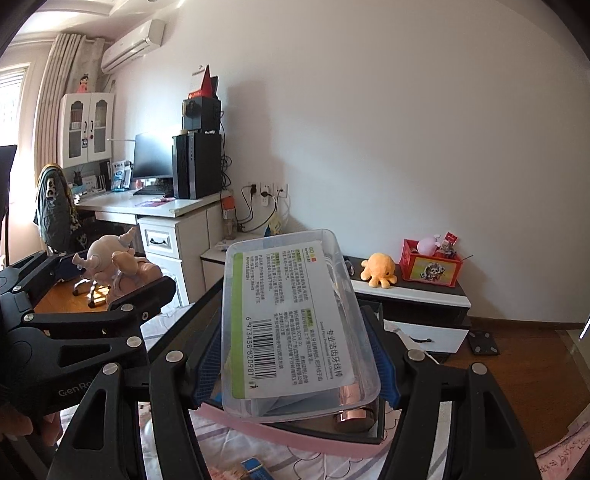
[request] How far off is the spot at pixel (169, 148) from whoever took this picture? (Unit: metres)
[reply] 1.31 m
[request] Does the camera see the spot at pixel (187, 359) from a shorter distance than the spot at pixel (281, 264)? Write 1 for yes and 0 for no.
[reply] 1
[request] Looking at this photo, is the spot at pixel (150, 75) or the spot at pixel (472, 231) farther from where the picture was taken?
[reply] The spot at pixel (150, 75)
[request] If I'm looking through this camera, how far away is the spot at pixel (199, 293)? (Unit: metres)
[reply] 1.24 m
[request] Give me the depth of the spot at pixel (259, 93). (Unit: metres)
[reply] 1.23 m
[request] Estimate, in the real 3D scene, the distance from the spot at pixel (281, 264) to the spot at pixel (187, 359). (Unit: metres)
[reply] 0.06 m
